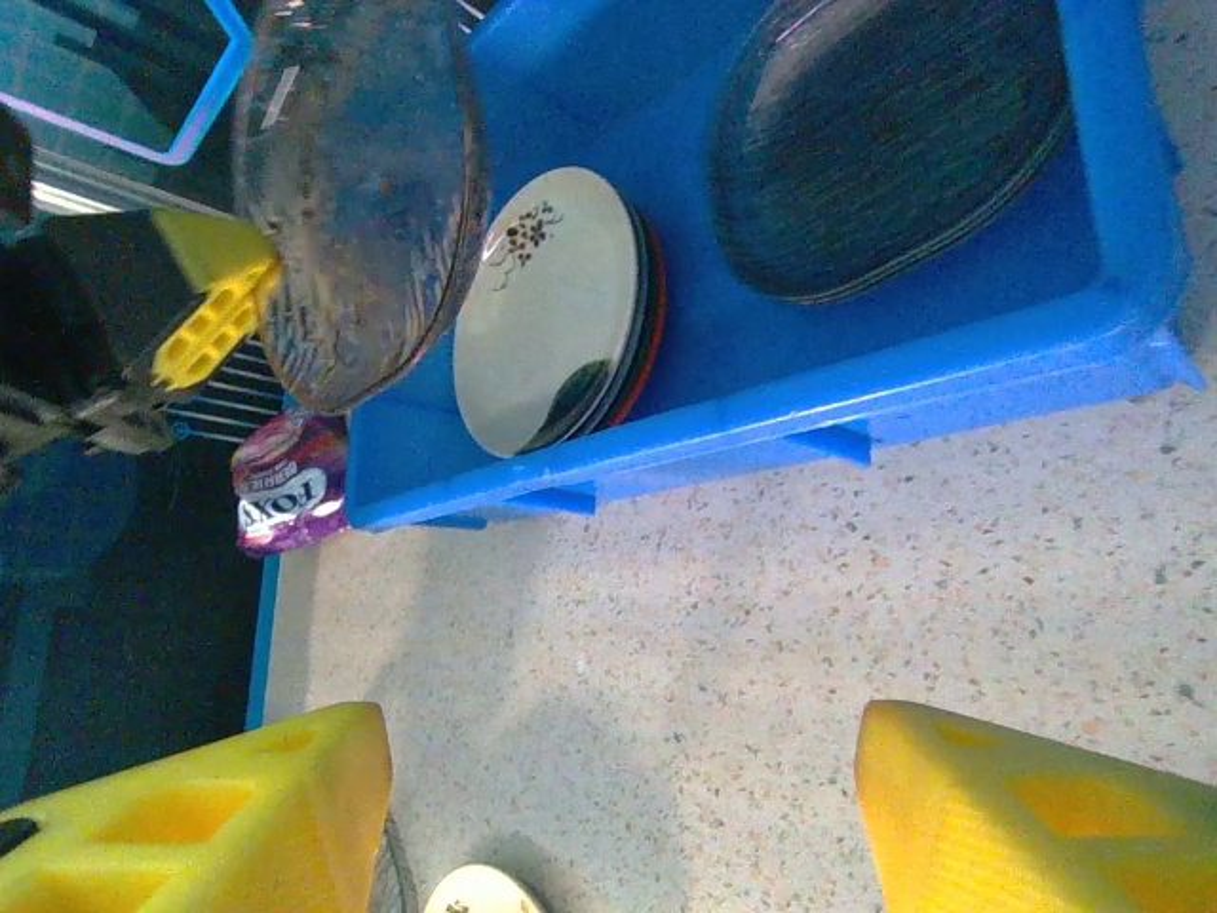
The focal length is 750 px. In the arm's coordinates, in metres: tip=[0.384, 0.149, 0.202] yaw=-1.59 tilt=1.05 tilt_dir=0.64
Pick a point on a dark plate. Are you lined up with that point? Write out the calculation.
Dark plate: pixel (885, 134)
Spot straight below the gripper: (1088, 708)
Gap right in the image ≈ -0.025 m
Gap up in the image ≈ 0.204 m
Image right, in the arm's axes = (cos(yaw), sin(yaw)) = (cos(-1.59), sin(-1.59)) = (-0.019, -1.000)
Image up, in the arm's axes = (-sin(yaw), cos(yaw)) = (1.000, -0.019)
Move = gap right × image right + gap up × image up = -0.025 × (-0.019, -1.000) + 0.204 × (1.000, -0.019) = (0.204, 0.021) m
New position = tip + move = (0.384, 0.149) + (0.204, 0.021) = (0.588, 0.170) m
Length of the move = √(0.204² + 0.021²) = 0.205 m
Lined up (within 0.02 m)? 0.205 ≥ 0.02, so no
